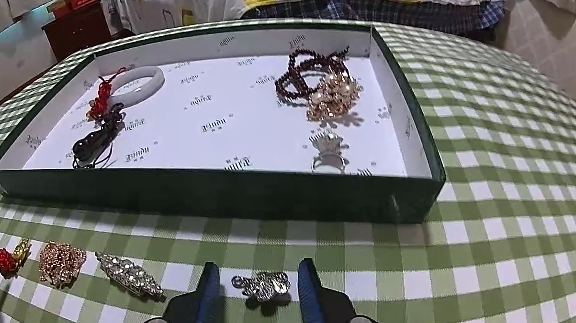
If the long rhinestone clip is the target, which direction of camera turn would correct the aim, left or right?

left

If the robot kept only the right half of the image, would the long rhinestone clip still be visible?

no

